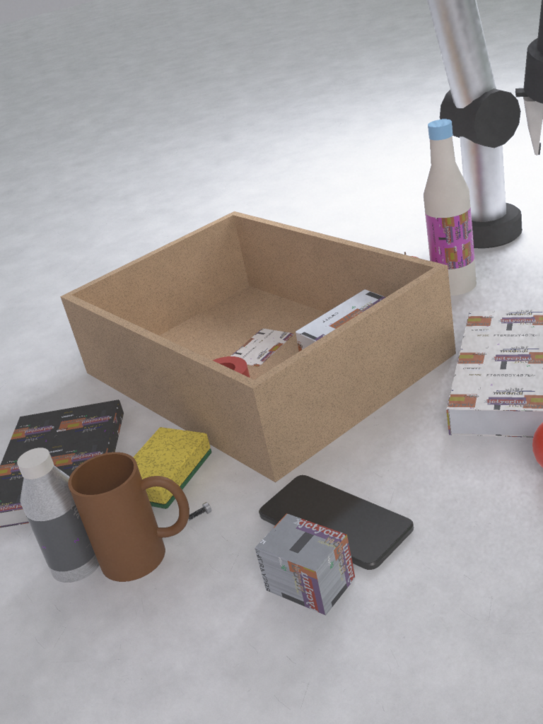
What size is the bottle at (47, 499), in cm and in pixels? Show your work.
Actual span: about 13.9 cm
Edges: (31, 449), (75, 581)
Span in pixels = sqrt((75 - 31)^2 + (581 - 449)^2) = 139 px
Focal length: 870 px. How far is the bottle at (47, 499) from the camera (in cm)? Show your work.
Distance = focal length * actual span / span in pixels = 870 * 13.9 / 139 = 87.0 cm
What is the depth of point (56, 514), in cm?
80.7
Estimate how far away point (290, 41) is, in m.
2.90
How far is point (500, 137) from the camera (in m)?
1.22
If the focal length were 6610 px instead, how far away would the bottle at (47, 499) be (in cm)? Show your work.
Distance = focal length * actual span / span in pixels = 6610 * 13.9 / 139 = 661.0 cm
